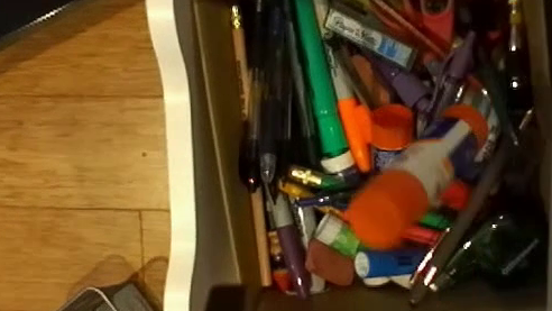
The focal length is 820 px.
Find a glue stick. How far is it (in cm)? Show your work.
Pixel: (387, 207)
Edge pixels: (359, 237), (480, 116)
Apparent size = √((480 - 359)² + (237 - 116)²) = 171 px
Physical size ≈ 11.2 cm
Distance = focal length · physical size / apparent size = 820 · 11.2 / 171 = 53.7 cm
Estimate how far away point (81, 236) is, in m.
1.033
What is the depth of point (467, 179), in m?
0.537
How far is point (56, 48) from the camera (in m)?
0.992
